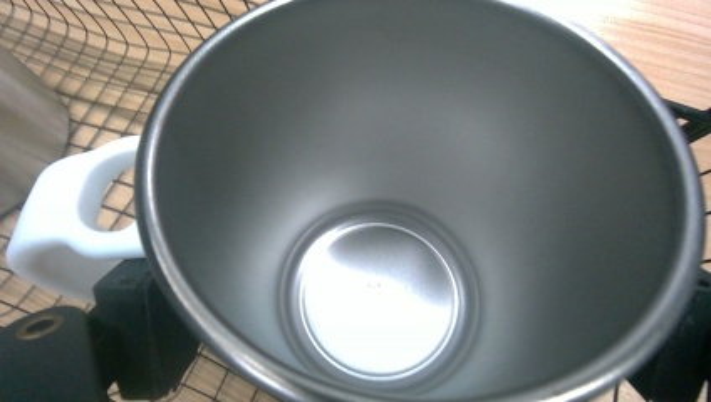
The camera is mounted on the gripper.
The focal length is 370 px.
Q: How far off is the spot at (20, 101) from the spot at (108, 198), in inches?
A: Best guess: 2.1 inches.
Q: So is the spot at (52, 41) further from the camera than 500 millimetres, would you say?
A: no
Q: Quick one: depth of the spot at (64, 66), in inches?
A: About 7.9 inches.
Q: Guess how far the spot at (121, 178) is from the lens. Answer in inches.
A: Approximately 6.8 inches.
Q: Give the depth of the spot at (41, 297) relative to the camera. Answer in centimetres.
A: It's roughly 15.4 centimetres from the lens.
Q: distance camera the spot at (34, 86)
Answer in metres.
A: 0.166 metres or so.
